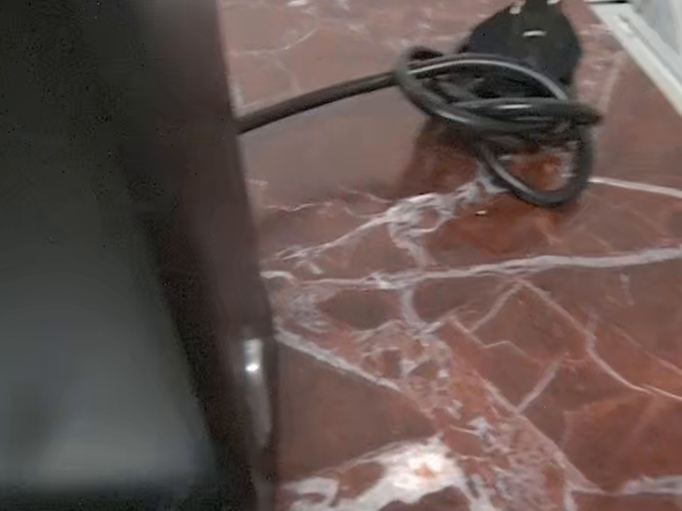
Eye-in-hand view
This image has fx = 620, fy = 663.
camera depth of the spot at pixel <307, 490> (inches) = 7.0
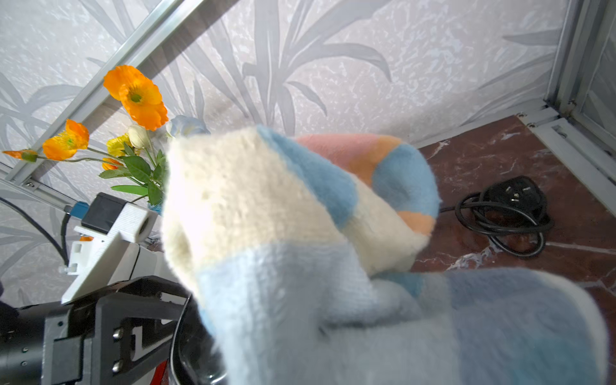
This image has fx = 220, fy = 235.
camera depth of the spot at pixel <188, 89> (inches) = 16.6
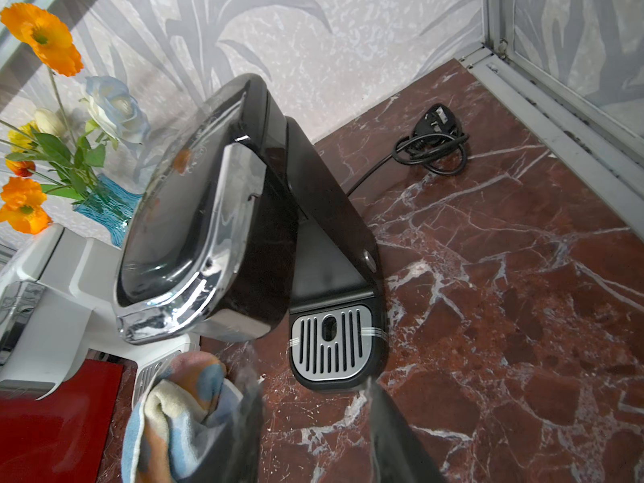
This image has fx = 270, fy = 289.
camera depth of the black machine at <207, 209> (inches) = 5.8
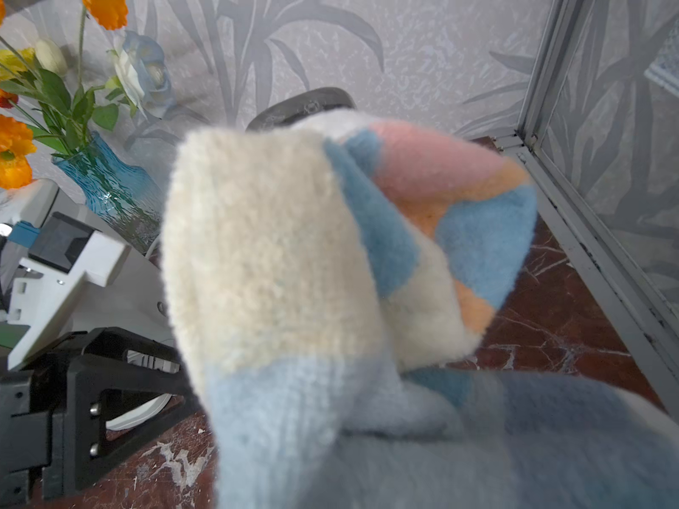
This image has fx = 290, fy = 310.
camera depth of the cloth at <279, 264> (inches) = 1.8
